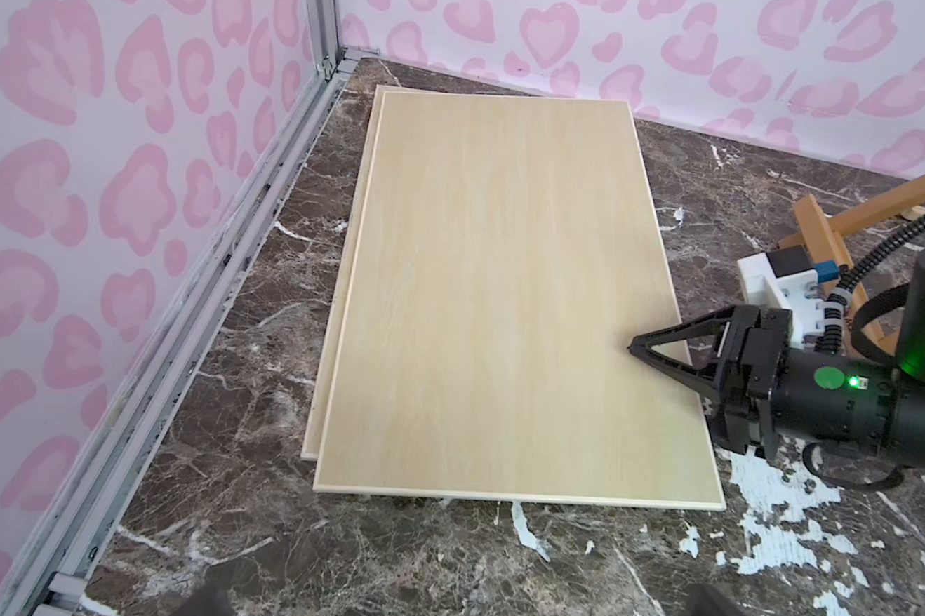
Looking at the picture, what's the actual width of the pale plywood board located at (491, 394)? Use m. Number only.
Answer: 0.312
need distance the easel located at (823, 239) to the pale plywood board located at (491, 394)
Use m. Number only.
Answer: 0.362
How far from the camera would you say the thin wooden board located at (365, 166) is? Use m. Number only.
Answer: 0.516
